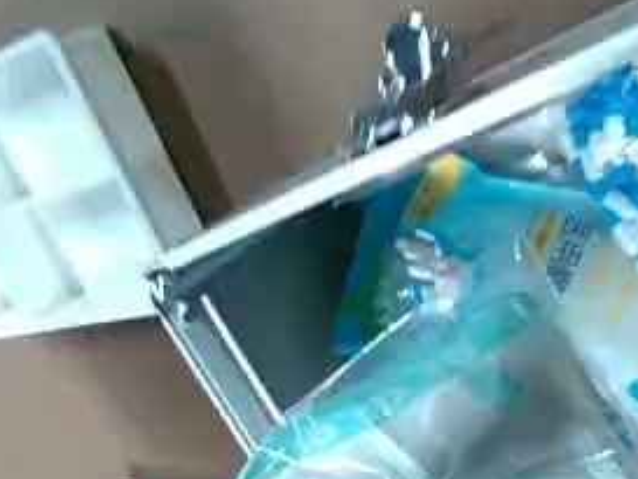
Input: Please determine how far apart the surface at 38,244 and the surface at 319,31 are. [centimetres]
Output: 24.5
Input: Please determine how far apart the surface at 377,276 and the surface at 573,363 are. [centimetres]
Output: 17.0
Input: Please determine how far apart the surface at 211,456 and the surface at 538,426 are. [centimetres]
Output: 42.4
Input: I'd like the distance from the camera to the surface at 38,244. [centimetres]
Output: 54.4
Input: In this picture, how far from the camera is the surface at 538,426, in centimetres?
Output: 17.1
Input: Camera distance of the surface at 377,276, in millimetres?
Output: 340
